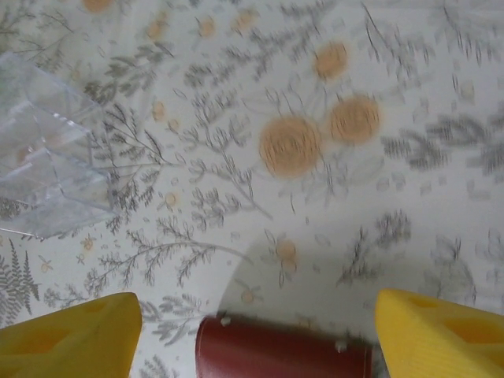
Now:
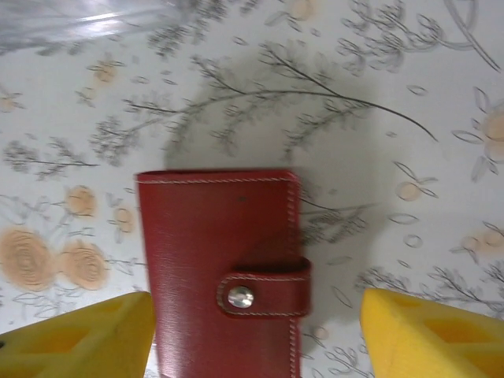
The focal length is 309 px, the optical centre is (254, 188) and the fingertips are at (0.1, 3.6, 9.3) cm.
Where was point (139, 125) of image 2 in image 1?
[106, 272]
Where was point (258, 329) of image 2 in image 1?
out of view
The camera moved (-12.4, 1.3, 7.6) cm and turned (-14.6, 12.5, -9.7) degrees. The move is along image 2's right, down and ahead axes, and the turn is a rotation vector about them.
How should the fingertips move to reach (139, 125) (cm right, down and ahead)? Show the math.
Match in image 1: (106, 272)
Lens distortion: small
Corrected for the turn = (106, 272) rotated by (14.6, -12.5, 9.7) degrees = (11, 162)
Shift in x = 11 - 139 = -128 px
Pixels from centre = 11 - 254 = -243 px
Depth = (focal length * move right - pixels from centre * move ahead) / shift = (309 * (-12.4) - (-243) * 7.6) / (-128) = (-3831.6 - (-1846.8)) / (-128) = -1984.8 / (-128) = 15.5 cm
Right of the camera = (x - centre x) * depth / focal length = (139 - 254) * 15.5 / 309 = -5.8 cm
Down from the camera = (y - centre y) * depth / focal length = (125 - 188) * 15.5 / 309 = -3.2 cm
Offset = (right, down, depth) - fingertips = (-5.8, -3.2, 15.5) - (0.1, 3.6, 9.3) = (-5.9, -6.8, 6.2) cm
Would the fingertips close on that exact spot? no
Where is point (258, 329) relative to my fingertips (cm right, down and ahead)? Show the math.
Match in image 1: out of view, so can't triangulate
Depth by eye ~ 13.7 cm
Right of the camera = (x - centre x) * depth / focal length = (258 - 254) * 13.7 / 309 = 0.2 cm
Down from the camera = (y - centre y) * depth / focal length = (329 - 188) * 13.7 / 309 = 6.3 cm
Offset = (right, down, depth) - fingertips = (0.2, 6.3, 13.7) - (0.1, 3.6, 9.3) = (0.1, 2.7, 4.4) cm
Would the fingertips close on that exact spot? no
